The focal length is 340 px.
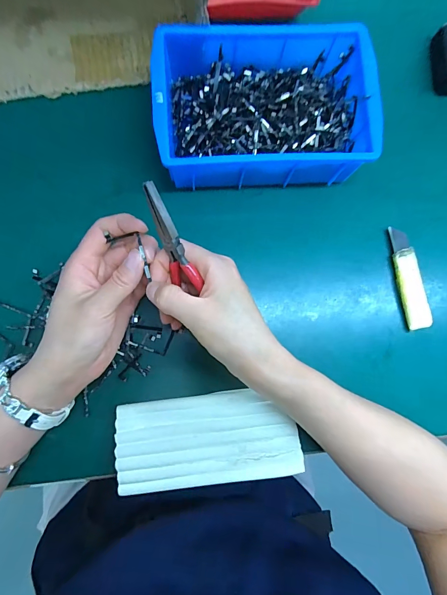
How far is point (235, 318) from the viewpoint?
24.5 centimetres

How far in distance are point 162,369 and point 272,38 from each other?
1.095 feet

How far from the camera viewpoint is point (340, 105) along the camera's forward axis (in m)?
0.332

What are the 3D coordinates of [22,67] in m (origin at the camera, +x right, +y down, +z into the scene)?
(-0.208, -0.238, 0.354)

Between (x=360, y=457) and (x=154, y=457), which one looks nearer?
(x=360, y=457)

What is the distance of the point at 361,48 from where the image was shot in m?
0.321

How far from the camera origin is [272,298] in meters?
0.346

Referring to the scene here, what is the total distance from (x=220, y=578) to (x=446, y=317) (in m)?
0.314

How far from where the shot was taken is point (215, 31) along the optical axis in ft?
1.037

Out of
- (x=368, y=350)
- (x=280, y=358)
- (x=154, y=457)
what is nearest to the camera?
(x=280, y=358)

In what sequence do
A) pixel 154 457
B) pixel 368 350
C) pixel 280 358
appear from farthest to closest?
pixel 368 350 > pixel 154 457 > pixel 280 358

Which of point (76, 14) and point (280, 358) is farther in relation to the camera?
point (76, 14)

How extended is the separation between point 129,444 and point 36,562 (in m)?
0.211

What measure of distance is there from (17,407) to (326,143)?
0.360 meters

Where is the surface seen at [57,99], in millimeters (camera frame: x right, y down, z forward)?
(-175, -209, 361)

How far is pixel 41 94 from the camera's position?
35.7 cm

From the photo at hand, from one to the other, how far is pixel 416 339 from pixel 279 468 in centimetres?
18.8

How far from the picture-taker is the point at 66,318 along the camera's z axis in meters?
0.254

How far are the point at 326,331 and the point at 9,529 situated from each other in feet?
1.846

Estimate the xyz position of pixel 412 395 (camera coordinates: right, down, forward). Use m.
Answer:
(0.188, 0.097, 0.339)

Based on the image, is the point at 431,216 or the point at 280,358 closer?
the point at 280,358

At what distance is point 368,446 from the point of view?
273 millimetres

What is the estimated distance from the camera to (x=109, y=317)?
26.5cm
